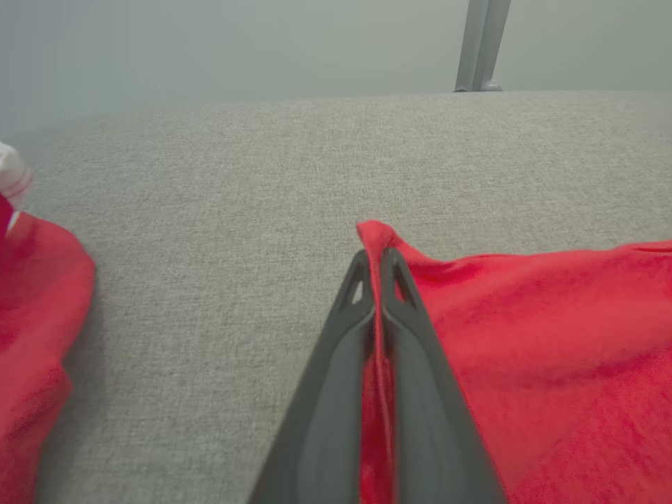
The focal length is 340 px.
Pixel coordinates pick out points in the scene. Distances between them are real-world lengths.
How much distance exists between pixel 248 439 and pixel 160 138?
0.684 ft

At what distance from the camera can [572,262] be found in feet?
0.45

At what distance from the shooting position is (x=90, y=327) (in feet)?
0.48

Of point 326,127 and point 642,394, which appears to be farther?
point 326,127

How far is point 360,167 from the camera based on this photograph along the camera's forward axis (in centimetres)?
20.4

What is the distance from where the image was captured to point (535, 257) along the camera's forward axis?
0.14 m

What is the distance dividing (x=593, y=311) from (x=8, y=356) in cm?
20.3

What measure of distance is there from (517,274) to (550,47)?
569 millimetres

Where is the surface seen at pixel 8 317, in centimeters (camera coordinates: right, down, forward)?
(-12.2, 2.4, 13.3)

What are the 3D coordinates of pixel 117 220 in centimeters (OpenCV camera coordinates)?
(-11.4, -1.6, 18.7)

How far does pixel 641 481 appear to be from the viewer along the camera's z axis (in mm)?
95

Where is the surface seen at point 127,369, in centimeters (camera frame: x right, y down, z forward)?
(-7.7, 4.3, 13.3)

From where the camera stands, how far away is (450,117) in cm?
23.9

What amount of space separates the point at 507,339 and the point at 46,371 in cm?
14.8

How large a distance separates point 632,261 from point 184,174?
0.777 feet

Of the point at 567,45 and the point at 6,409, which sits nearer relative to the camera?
the point at 6,409

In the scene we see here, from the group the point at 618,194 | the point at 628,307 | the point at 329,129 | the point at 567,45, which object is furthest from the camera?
the point at 567,45

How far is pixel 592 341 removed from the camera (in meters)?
0.12

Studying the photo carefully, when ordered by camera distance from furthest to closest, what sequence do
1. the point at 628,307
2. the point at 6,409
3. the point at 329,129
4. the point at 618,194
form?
the point at 329,129 > the point at 618,194 > the point at 628,307 > the point at 6,409

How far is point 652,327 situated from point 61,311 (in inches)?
8.73

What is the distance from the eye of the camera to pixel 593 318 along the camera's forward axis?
0.12 m

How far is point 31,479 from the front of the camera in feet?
0.34

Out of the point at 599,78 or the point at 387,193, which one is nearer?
the point at 387,193
